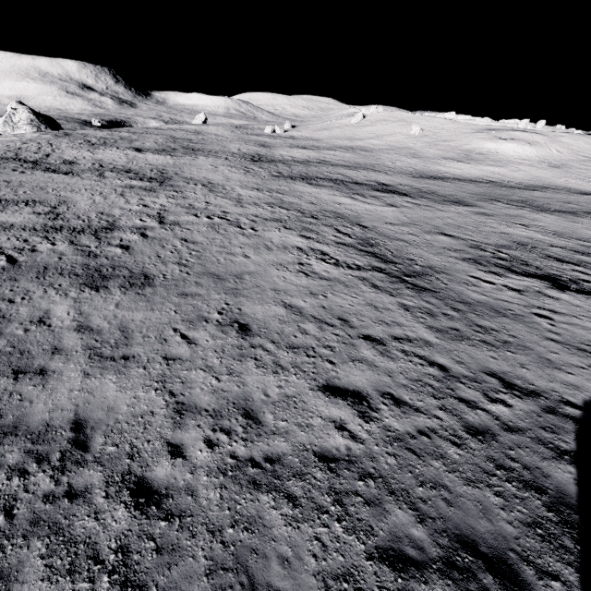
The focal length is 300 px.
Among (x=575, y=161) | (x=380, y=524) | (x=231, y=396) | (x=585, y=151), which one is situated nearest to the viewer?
(x=380, y=524)

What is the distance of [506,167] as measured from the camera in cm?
5925

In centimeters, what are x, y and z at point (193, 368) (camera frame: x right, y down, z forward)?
(-323, 232, 935)

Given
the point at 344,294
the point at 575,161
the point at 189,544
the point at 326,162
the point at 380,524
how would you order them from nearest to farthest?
the point at 189,544 → the point at 380,524 → the point at 344,294 → the point at 326,162 → the point at 575,161

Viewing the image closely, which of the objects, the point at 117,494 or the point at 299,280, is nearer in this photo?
the point at 117,494

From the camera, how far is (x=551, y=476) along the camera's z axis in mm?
6922

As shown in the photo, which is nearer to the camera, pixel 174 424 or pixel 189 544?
pixel 189 544

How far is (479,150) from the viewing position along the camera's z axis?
225 ft

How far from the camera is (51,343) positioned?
991cm

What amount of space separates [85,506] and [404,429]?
24.4ft

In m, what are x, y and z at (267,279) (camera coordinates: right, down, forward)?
(-1.41, -0.81, 14.82)

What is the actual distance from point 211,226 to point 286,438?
54.6ft

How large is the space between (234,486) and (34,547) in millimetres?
3554

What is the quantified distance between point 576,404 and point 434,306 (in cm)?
594

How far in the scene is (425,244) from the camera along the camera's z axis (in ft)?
68.6

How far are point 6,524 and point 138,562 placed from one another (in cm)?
276

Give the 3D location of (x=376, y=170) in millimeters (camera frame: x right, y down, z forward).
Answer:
(13680, -21185, 50031)

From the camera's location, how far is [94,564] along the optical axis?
5141 millimetres

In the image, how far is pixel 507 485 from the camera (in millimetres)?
6707

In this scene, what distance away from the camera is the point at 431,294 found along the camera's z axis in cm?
1478

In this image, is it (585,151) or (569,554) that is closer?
(569,554)

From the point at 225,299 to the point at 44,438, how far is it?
7330 mm

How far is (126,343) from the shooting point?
1016cm
